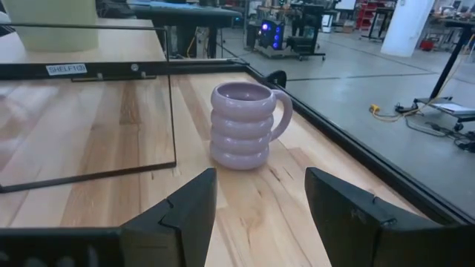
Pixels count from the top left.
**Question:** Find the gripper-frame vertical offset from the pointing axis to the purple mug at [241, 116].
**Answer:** 1 in down

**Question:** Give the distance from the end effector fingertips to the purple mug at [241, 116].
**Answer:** 7 in

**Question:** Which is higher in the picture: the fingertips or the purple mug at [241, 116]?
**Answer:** the purple mug at [241, 116]

